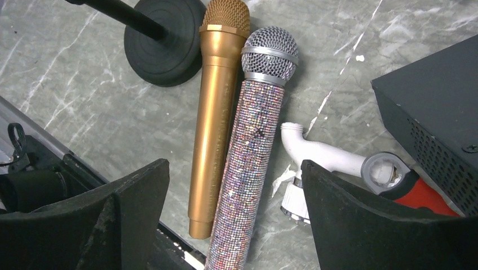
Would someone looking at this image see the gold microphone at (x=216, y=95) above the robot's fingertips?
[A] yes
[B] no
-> [A] yes
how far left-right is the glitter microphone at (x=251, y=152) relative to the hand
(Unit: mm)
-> 12mm to the right.
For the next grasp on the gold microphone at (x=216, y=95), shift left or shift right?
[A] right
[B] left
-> [B] left
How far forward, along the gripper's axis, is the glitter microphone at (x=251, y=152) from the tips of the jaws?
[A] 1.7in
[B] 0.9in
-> [A] 1.7in
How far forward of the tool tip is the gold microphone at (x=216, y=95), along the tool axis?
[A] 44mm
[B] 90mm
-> [B] 90mm
